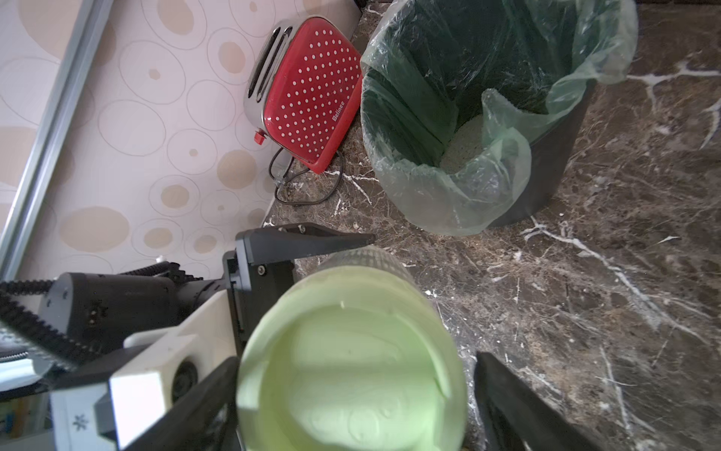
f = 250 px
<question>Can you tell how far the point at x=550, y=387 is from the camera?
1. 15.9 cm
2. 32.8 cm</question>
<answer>2</answer>
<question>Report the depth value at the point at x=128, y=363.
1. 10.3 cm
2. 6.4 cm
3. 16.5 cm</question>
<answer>1</answer>
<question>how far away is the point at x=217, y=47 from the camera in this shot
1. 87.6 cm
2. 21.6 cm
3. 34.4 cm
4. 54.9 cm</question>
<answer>4</answer>
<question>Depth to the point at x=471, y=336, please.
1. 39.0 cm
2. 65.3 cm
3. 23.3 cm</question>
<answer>1</answer>
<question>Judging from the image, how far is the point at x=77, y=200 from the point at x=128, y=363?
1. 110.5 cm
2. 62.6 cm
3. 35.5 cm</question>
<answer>2</answer>
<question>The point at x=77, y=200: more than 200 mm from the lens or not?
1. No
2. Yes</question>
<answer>2</answer>
